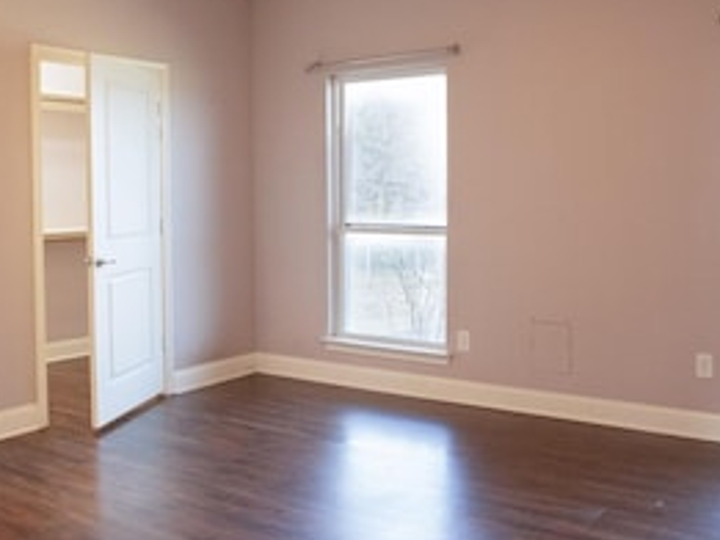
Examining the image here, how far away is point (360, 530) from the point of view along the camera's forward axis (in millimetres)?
3470

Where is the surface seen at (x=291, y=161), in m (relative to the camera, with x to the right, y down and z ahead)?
(-0.50, -0.77, 6.10)

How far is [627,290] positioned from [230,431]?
230cm

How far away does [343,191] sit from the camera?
596 centimetres

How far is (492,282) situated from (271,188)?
5.86ft

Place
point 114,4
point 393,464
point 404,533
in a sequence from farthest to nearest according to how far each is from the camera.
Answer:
point 114,4 → point 393,464 → point 404,533

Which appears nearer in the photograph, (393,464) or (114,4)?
(393,464)

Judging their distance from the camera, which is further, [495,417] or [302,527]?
[495,417]

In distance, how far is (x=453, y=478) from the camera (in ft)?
13.4

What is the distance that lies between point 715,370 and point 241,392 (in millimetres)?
2790

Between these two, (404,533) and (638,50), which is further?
(638,50)

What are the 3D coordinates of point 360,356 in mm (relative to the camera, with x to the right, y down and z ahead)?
(-16, 571, 5920)

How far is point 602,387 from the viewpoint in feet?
16.6

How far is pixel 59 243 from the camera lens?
678cm

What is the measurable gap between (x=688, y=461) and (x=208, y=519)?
7.64 ft

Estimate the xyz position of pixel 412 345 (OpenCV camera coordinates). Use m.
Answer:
(0.32, 0.48, 5.73)

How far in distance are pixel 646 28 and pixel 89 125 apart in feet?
10.1

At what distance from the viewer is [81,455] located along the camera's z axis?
433cm

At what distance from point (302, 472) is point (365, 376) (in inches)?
70.2

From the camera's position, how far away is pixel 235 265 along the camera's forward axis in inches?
243

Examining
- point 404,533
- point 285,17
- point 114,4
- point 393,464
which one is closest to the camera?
point 404,533

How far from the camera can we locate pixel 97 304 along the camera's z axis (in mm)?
4734

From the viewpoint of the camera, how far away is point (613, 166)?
16.1 ft
